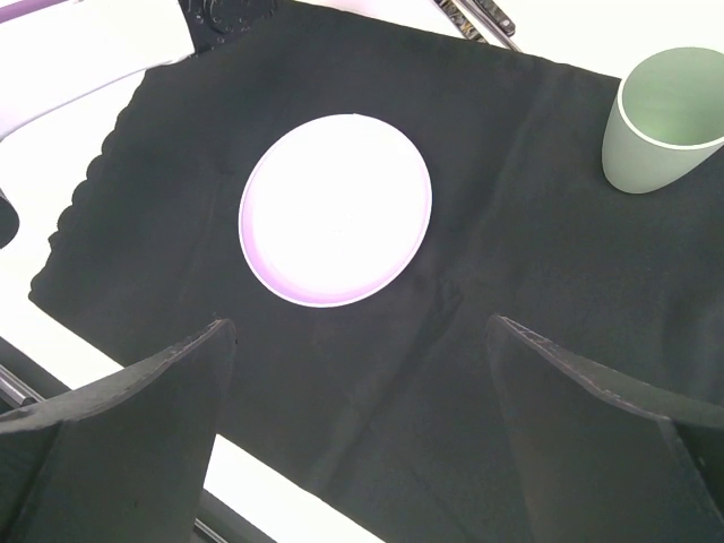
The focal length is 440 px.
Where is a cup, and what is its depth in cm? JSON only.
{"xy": [664, 129], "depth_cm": 36.3}
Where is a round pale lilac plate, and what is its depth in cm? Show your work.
Location: (335, 208)
Edge pixels: (290, 301), (380, 121)
Span in the image = sqrt((380 - 290)^2 + (301 - 121)^2) = 201 px
Physical span: about 19.8 cm
Distance from the camera = focal length * physical span / span in the image = 440 * 19.8 / 201 = 43.3 cm
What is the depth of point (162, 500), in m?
0.098
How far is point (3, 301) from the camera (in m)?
0.563
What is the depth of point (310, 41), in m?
0.515
